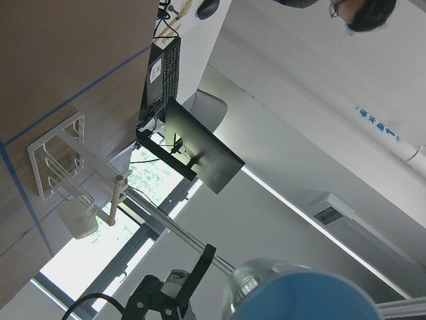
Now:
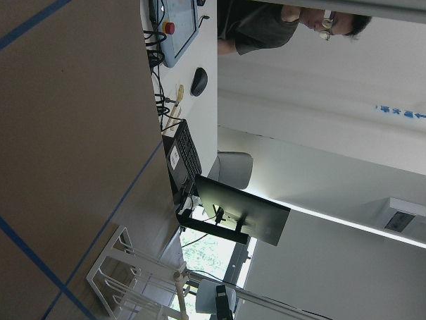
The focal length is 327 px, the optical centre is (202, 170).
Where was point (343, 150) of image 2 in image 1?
[310, 135]
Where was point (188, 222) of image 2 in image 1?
[145, 141]
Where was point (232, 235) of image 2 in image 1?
[181, 168]
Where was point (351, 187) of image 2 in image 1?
[302, 170]
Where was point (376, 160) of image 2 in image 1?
[334, 155]
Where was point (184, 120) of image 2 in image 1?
[179, 38]
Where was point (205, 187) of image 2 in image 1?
[175, 114]
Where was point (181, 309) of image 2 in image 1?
[111, 213]
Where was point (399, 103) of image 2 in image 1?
[378, 113]
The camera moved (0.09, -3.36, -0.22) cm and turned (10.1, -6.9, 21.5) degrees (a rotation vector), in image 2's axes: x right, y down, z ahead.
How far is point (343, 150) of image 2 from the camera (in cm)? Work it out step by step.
In image 1: (310, 135)
Lens distortion: small
Without the rotation = (310, 135) rotated by (-10.1, 6.9, -21.5) degrees = (342, 145)
Shift in y = 145 − 150 = -5 px, too small to triangulate
Depth by eye ≈ 226.7 cm
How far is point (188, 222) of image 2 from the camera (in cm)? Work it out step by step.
In image 1: (145, 141)
Lens distortion: small
Without the rotation = (145, 141) rotated by (-10.1, 6.9, -21.5) degrees = (188, 213)
Shift in y = 213 − 222 = -9 px, too small to triangulate
Depth by eye ≈ 126.2 cm
